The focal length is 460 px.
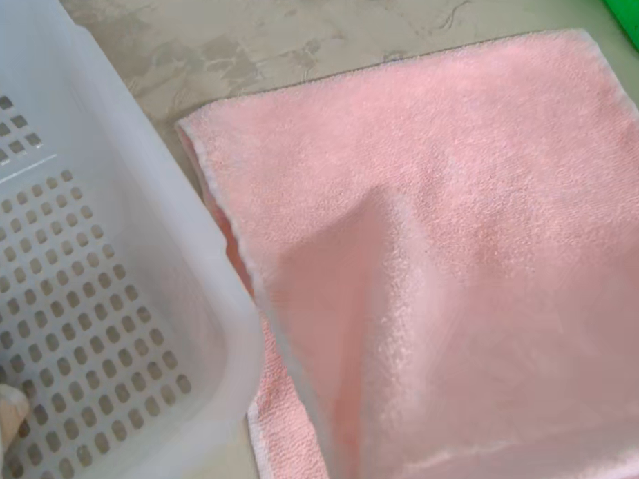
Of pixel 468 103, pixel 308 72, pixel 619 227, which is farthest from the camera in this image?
pixel 308 72

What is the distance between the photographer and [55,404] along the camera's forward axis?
28.3cm

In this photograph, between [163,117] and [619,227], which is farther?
[163,117]

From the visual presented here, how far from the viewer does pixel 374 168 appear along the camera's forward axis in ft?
1.076

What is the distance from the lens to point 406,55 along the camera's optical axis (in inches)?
15.17

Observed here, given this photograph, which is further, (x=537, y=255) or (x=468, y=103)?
(x=468, y=103)

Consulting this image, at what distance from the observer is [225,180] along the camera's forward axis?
12.80 inches

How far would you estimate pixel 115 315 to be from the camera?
30.3cm

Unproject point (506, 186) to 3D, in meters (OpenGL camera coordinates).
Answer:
(0.135, 0.036, -0.320)

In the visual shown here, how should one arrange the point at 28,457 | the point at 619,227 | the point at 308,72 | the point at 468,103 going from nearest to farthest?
1. the point at 28,457
2. the point at 619,227
3. the point at 468,103
4. the point at 308,72

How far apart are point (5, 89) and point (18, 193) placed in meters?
0.066

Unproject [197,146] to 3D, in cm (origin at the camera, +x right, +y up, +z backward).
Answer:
(-8.2, 6.1, -33.5)

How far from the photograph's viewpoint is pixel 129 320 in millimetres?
301

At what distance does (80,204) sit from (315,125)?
16.4cm

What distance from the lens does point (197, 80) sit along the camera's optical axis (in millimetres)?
375

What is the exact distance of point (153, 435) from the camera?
0.276 m

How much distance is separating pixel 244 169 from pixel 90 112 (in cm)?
10.6

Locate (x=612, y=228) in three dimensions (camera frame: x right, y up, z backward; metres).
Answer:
(0.206, 0.008, -0.303)

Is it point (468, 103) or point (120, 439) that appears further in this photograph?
point (468, 103)

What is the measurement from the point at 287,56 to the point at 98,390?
26.2 centimetres

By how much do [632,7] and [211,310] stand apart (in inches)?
16.61

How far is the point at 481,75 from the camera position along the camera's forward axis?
0.362m
